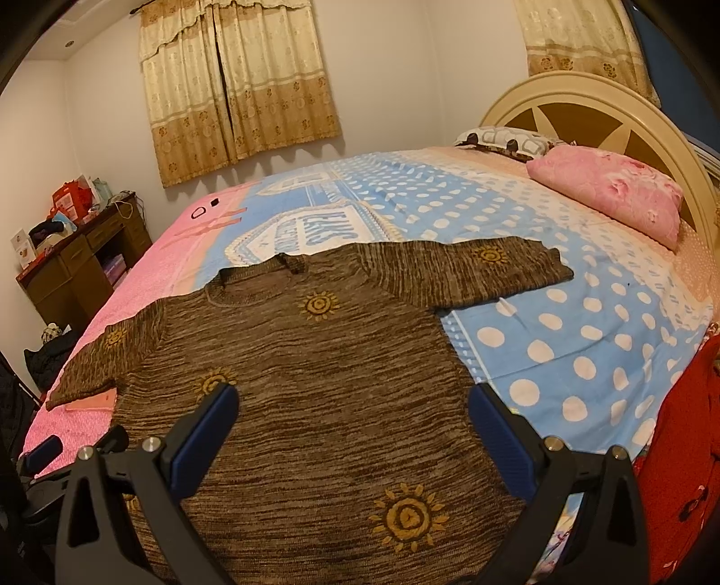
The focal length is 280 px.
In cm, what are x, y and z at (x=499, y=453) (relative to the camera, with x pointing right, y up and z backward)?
(5.0, -4.9, -7.3)

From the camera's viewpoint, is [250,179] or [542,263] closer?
[542,263]

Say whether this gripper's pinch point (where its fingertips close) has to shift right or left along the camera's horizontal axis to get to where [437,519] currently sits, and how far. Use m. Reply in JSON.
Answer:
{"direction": "right", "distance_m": 0.055}

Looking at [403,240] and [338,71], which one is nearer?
[403,240]

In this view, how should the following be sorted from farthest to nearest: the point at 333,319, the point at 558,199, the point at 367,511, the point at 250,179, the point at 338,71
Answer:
the point at 250,179 > the point at 338,71 > the point at 558,199 > the point at 333,319 > the point at 367,511

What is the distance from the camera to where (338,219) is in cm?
53.2

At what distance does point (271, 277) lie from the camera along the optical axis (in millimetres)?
389

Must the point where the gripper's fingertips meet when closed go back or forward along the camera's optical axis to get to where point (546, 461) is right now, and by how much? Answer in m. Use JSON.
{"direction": "back", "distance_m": 0.075}

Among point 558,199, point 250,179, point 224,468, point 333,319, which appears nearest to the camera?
point 224,468

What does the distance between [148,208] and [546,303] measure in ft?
8.466

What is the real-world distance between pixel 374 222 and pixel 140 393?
46.1 cm

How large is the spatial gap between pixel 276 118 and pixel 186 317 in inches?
72.75

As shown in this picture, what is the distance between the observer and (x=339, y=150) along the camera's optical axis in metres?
1.834

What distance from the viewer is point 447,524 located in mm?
130

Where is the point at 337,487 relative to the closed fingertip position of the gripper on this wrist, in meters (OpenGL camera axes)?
(-0.011, -0.087, -0.032)

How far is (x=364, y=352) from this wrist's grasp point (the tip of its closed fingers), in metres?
0.120

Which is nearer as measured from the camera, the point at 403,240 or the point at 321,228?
the point at 403,240

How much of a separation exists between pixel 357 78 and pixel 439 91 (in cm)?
66.5

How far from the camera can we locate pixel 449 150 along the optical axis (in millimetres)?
1106

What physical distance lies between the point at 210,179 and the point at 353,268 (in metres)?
2.043

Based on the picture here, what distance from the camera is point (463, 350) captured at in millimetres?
239

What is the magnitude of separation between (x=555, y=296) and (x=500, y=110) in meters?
1.572

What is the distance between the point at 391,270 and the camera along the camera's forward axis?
1.157ft

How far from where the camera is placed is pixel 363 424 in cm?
19.5

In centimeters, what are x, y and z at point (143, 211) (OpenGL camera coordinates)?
(-176.8, 81.8, -174.0)

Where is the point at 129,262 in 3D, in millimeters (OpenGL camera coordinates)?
(-1788, 366, -1669)

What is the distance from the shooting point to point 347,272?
1.175 feet
